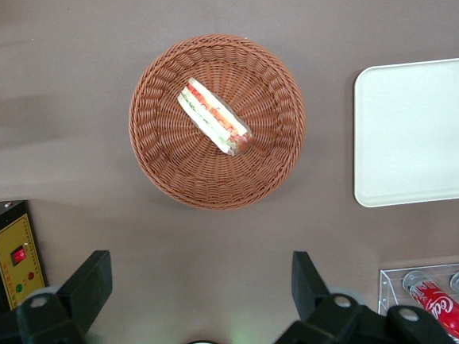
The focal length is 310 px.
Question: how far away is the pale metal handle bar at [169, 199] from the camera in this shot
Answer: I'd need a view that shows the pale metal handle bar, and this one doesn't.

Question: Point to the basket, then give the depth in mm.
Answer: [156, 165], 543 mm

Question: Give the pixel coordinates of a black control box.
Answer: [9, 256]

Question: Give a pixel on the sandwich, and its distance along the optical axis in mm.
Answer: [214, 115], 468 mm

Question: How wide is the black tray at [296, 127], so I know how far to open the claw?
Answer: I can't find the black tray in this picture.

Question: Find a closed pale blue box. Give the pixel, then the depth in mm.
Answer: The camera can't see the closed pale blue box from here.

